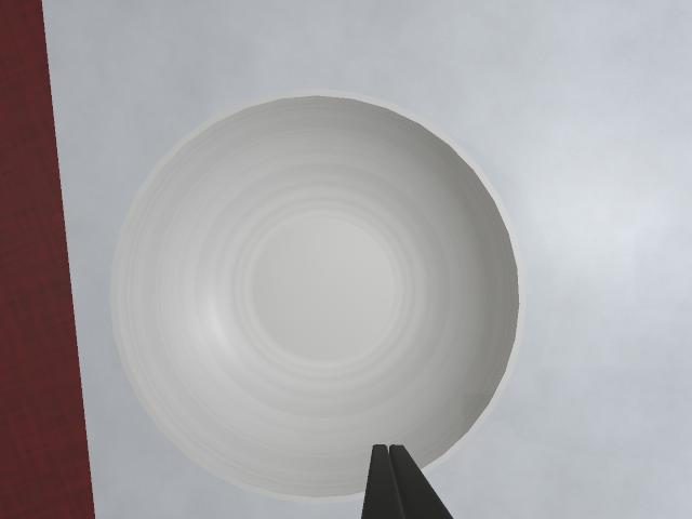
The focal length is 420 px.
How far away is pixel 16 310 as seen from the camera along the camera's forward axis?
0.242m

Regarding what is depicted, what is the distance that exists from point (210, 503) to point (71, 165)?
8.15 inches

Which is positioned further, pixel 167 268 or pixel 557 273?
pixel 557 273

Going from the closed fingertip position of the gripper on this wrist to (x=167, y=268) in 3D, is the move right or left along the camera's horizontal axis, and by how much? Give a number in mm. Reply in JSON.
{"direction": "left", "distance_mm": 103}

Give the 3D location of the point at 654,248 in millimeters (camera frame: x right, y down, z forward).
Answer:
(168, -6, 228)

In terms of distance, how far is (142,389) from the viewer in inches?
7.57

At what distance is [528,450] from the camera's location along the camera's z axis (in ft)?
0.773

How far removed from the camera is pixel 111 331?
0.239 meters

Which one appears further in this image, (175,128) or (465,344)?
(175,128)

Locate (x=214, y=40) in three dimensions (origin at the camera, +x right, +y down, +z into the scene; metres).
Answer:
(-0.072, -0.120, 0.229)

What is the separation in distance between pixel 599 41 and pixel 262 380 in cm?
25.6

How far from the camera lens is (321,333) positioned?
0.232 metres

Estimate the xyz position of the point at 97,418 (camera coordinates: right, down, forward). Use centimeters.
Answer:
(-14.3, 9.2, 24.2)

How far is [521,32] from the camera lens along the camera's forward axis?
0.738ft

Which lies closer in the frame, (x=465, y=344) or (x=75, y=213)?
(x=465, y=344)

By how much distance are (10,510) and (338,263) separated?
0.244 meters

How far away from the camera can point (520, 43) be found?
0.225m

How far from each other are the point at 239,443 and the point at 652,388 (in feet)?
0.735

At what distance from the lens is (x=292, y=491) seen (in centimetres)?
19.4

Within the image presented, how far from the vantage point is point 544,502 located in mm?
237

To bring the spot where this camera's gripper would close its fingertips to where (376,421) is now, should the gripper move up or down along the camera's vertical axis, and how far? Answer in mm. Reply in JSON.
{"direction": "down", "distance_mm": 20}

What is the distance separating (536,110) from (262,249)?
0.167 metres

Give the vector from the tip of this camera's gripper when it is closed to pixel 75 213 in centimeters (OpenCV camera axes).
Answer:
(-16.6, -8.9, 10.1)

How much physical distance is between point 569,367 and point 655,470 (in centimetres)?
7.6

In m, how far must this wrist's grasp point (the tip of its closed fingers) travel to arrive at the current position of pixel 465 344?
0.088
